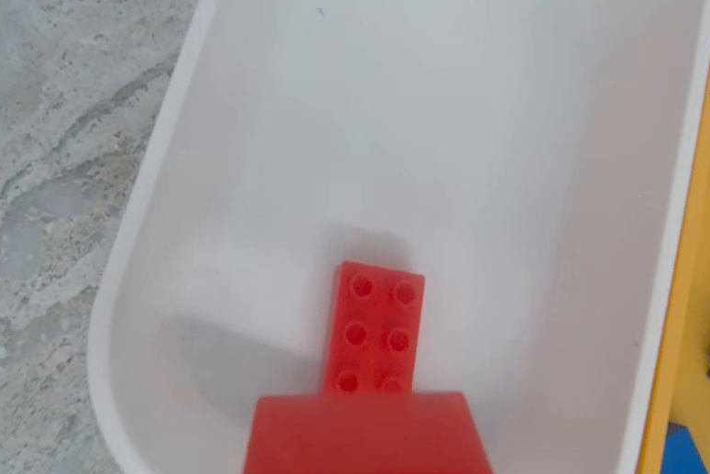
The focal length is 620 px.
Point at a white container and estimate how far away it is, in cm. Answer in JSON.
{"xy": [432, 104], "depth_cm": 25.7}
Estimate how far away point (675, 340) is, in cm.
19.1
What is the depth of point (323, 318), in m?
0.238
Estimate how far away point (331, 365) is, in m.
0.216
